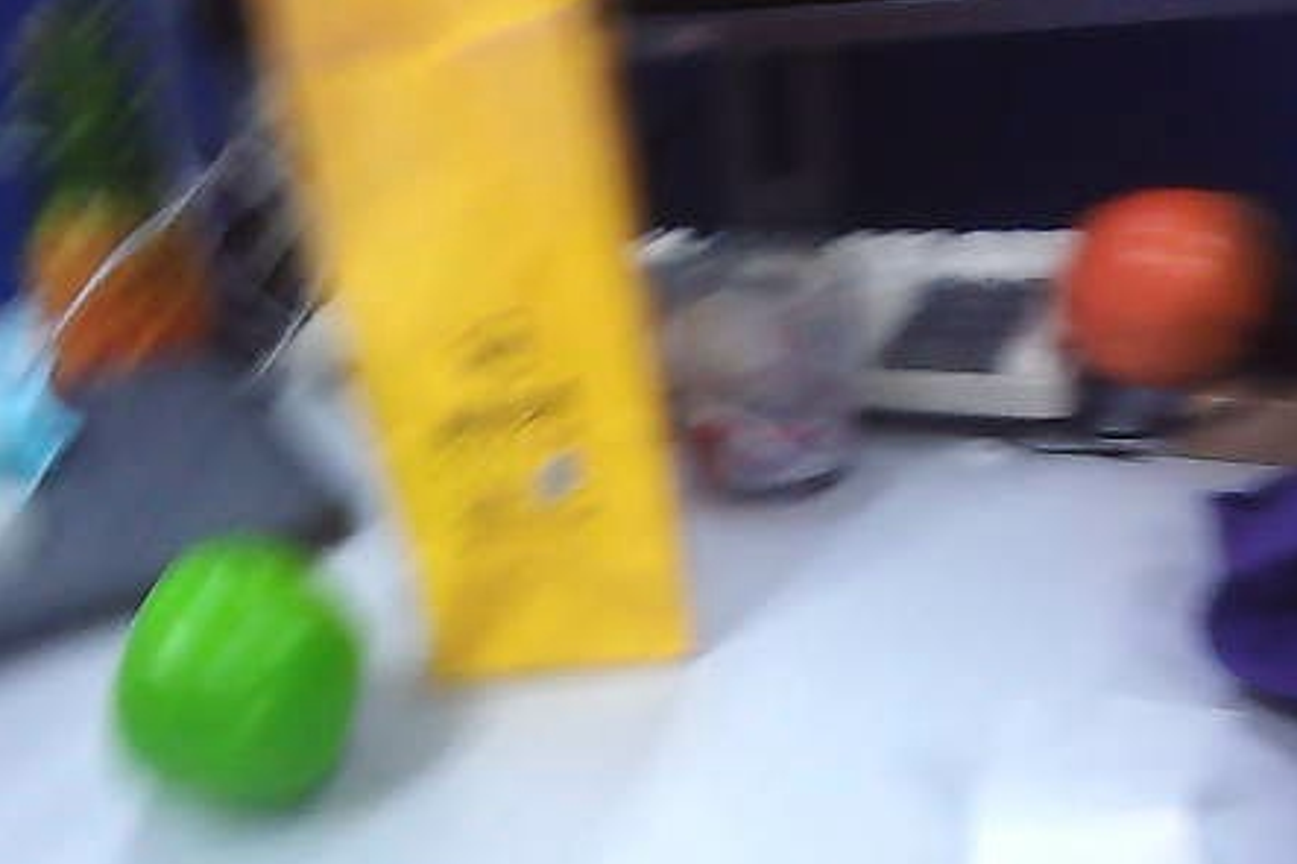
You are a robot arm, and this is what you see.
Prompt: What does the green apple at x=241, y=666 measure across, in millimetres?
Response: 69 millimetres

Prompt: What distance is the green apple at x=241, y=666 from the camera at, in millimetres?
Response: 391 millimetres

